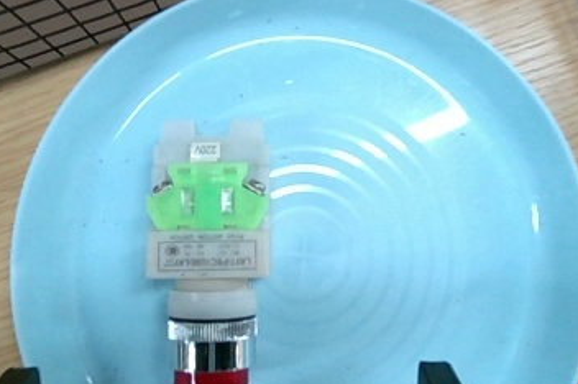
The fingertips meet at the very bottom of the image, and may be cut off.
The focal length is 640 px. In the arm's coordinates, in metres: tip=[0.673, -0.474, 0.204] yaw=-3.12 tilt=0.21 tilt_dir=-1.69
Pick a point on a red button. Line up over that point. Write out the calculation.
Red button: pixel (188, 381)
Spot straight below the gripper: (237, 354)
Error right in the picture ≈ -0.015 m
Error up in the picture ≈ -0.008 m
Picture right, in the arm's axes = (cos(yaw), sin(yaw)) = (cos(-3.12), sin(-3.12)) = (-1.000, -0.022)
Picture up, in the arm's axes = (-sin(yaw), cos(yaw)) = (0.022, -1.000)
Move = error right · picture right + error up · picture up = -0.015 · (-1.000, -0.022) + (-0.008) · (0.022, -1.000) = (0.015, 0.008) m
Goal = tip + move = (0.673, -0.474) + (0.015, 0.008) = (0.688, -0.466) m
Distance to move = √(0.015² + 0.008²) = 0.017 m
Already lined up (within 0.02 m)? 0.017 < 0.02, so yes
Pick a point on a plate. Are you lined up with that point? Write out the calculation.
Plate: pixel (435, 230)
Spot straight below the gripper: (237, 354)
Error right in the picture ≈ 0.068 m
Error up in the picture ≈ 0.036 m
Picture right, in the arm's axes = (cos(yaw), sin(yaw)) = (cos(-3.12), sin(-3.12)) = (-1.000, -0.022)
Picture up, in the arm's axes = (-sin(yaw), cos(yaw)) = (0.022, -1.000)
Move = error right · picture right + error up · picture up = 0.068 · (-1.000, -0.022) + 0.036 · (0.022, -1.000) = (-0.067, -0.037) m
Goal = tip + move = (0.673, -0.474) + (-0.067, -0.037) = (0.606, -0.511) m
Distance to move = √((-0.067)² + (-0.037)²) = 0.077 m
Lined up (within 0.02 m)? 0.077 ≥ 0.02, so no
